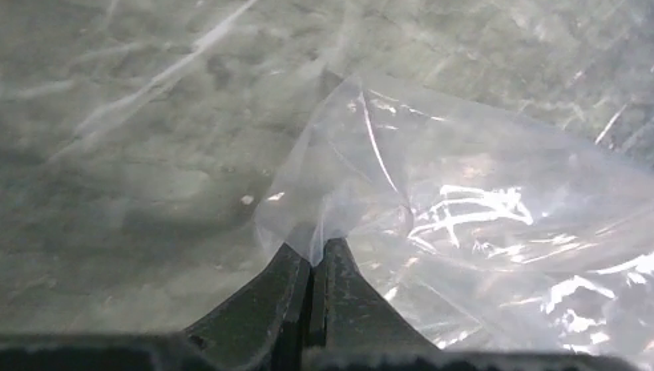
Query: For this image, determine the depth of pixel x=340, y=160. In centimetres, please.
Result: 16.7 cm
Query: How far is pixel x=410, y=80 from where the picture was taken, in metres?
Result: 0.164 m
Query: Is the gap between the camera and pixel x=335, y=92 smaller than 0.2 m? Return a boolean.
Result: true
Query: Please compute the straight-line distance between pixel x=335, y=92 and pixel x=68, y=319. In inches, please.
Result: 3.5 in
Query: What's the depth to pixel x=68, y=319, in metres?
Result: 0.144 m
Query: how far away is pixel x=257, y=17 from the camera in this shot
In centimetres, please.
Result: 12.7 cm
